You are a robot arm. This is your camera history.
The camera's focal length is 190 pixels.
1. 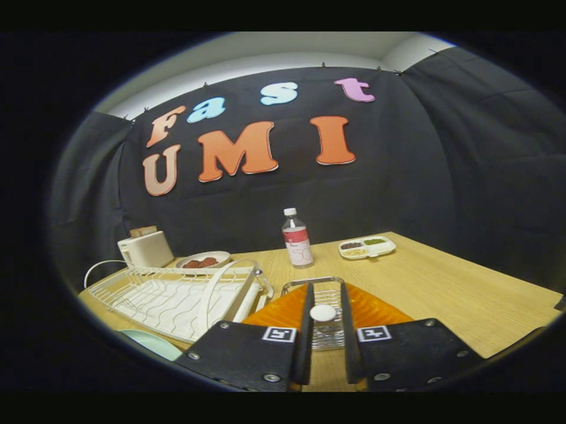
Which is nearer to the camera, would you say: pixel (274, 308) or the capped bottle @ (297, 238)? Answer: Pixel (274, 308) is the nearer one.
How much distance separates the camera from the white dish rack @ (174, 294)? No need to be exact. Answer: 365mm, roughly.
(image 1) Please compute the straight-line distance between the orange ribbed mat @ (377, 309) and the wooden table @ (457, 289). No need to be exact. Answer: approx 245mm
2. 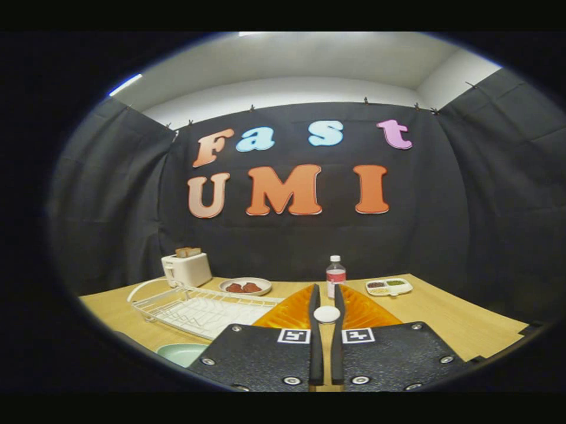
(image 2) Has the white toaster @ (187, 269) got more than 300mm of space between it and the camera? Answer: Yes.
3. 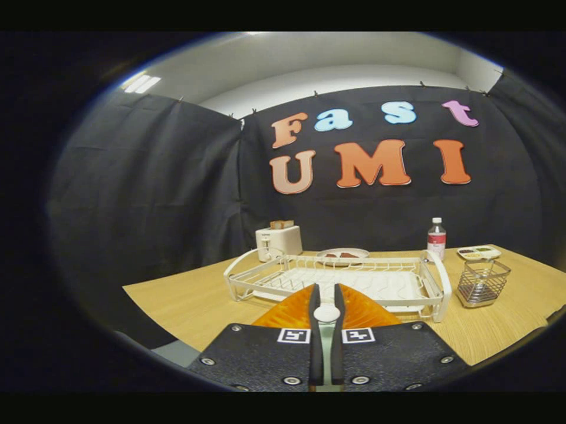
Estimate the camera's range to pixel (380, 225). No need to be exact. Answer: Depth: 761mm.
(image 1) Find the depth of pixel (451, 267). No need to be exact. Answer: The depth is 255mm.
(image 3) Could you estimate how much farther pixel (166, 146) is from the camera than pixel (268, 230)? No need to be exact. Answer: Estimated 114mm.
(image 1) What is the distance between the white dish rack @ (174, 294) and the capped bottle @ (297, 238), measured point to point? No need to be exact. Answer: Looks like 346mm.
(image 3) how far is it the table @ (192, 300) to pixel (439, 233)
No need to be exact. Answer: Roughly 718mm.
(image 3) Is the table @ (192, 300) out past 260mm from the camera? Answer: Yes.
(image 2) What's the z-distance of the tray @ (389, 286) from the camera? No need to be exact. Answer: The camera is 548mm from the tray @ (389, 286).
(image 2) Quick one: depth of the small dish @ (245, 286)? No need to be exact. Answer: The camera is 667mm from the small dish @ (245, 286).
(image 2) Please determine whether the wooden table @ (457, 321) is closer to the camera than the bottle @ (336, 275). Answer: Yes.
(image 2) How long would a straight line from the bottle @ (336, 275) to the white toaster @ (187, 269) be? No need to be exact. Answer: ~517mm
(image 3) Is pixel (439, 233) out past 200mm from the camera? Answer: Yes.
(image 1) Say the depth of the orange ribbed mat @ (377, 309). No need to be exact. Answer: I'd estimate 87mm.
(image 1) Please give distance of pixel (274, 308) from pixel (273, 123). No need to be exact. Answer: Close to 780mm.
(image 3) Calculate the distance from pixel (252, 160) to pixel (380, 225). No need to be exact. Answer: Somewhere around 837mm.
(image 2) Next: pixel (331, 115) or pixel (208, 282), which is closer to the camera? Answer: Pretty sure it's pixel (208, 282).
